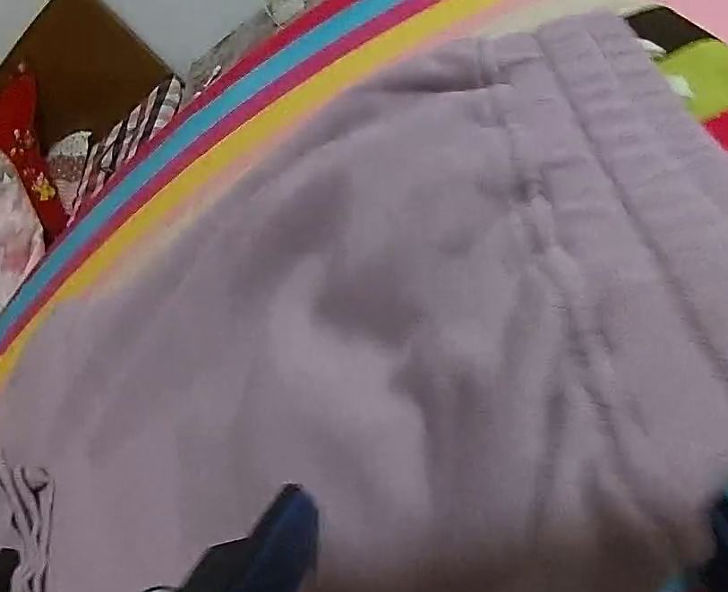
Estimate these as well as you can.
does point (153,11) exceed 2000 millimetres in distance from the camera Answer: no
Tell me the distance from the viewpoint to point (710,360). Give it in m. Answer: 0.093 metres
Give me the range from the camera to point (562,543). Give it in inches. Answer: 3.7 inches
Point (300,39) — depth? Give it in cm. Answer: 42.7 centimetres
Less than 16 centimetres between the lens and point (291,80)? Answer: no
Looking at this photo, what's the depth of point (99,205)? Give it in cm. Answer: 52.1 centimetres
